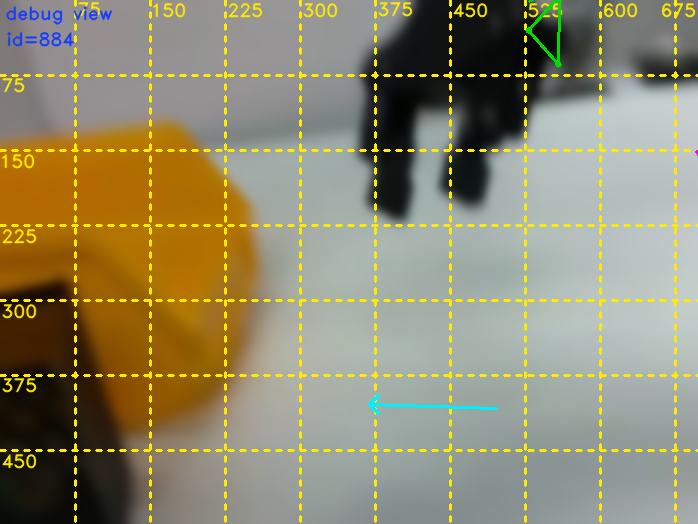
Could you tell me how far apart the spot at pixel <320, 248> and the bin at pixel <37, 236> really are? 24.3 cm.
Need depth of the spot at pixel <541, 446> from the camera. 44.4 cm.
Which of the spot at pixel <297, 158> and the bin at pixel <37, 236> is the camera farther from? The spot at pixel <297, 158>.
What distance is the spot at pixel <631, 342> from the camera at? 50.4 cm.
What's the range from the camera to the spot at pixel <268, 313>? 59.5 cm.
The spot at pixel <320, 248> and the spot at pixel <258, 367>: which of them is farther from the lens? The spot at pixel <320, 248>.
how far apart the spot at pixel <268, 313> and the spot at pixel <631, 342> 20.6 cm.
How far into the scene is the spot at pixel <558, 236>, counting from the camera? 61.7 cm.
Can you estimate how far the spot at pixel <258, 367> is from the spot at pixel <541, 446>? 16.6 cm.
